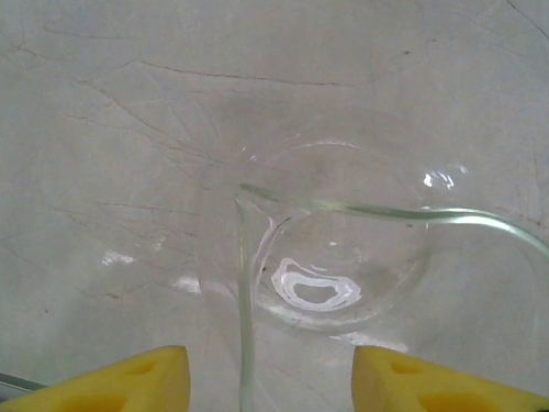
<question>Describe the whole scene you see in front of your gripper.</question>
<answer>A clear, see-through item with greenish edges and a rounded shape in its middle lies on a pale grey, stone-like surface with thin brownish veins. Two yellow gripper fingers reach in from the bottom of the view.</answer>
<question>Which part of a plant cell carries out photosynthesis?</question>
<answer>The chloroplast</answer>
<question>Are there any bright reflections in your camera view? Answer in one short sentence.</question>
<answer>Yes, several bright white glints show up near the middle of the view.</answer>
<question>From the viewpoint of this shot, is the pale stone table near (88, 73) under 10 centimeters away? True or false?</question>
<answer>False.</answer>
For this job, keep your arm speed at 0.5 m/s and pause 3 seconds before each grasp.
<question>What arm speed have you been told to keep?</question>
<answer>0.5 m/s</answer>
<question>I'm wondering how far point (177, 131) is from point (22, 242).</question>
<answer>8.6 centimeters.</answer>
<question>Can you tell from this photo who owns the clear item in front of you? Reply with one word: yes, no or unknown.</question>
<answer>Unknown</answer>
